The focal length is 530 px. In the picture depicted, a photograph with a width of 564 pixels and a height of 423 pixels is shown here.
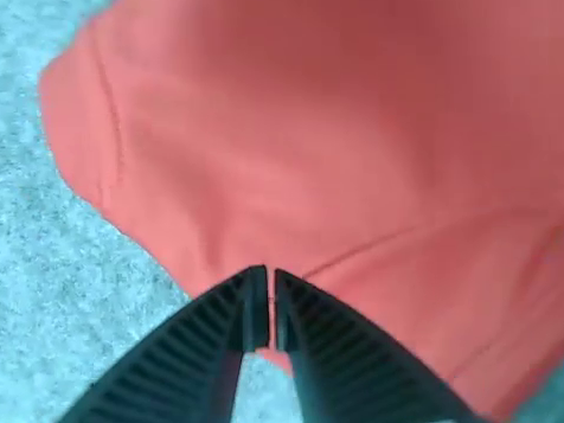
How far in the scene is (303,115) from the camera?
0.587 ft

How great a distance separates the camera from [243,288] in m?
0.121

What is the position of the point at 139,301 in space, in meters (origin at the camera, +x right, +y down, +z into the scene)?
(-0.058, 0.037, 0.223)

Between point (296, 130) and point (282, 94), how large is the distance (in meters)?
0.013

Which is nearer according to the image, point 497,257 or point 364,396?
point 364,396

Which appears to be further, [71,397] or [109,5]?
[71,397]

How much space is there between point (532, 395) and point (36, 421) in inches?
8.27

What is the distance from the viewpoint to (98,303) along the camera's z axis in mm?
226

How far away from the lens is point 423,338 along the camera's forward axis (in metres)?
0.190

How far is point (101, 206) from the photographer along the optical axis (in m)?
0.214

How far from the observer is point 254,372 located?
223mm

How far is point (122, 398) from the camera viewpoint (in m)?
0.089

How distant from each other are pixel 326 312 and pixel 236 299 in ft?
0.065

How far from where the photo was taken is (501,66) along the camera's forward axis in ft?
0.560

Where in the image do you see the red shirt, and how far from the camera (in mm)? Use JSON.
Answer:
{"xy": [373, 130], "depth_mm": 177}

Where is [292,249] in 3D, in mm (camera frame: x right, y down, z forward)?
(4, 14, 192)

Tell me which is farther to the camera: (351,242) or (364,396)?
(351,242)

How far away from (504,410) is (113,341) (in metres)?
0.156
